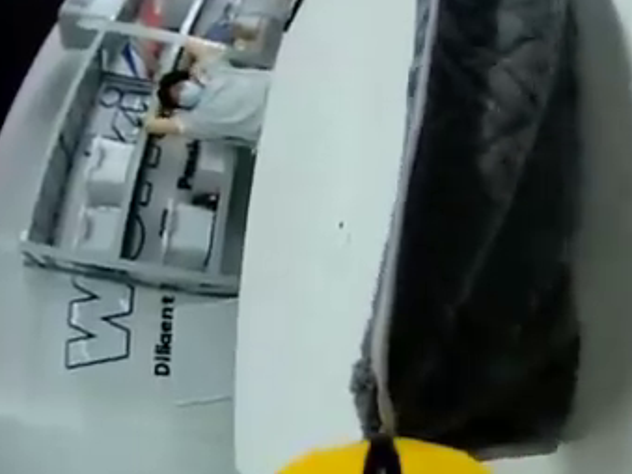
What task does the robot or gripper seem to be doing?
Handling a dark fabric item
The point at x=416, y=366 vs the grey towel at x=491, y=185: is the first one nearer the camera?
Yep.
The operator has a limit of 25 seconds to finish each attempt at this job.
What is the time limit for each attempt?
25 seconds
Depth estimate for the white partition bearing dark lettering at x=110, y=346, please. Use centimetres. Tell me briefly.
Roughly 214.2 centimeters from the viewpoint.
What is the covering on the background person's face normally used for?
Covering the nose and mouth
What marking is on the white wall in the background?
Dark printed lettering
